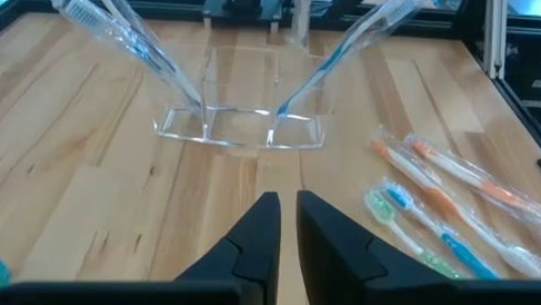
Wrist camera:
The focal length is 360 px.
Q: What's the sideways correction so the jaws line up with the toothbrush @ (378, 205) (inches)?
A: 3.9 inches right, approximately.
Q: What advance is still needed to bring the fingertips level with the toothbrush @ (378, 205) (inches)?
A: About 7.6 inches.
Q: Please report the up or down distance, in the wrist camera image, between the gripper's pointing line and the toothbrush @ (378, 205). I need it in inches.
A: About 4.5 inches down.
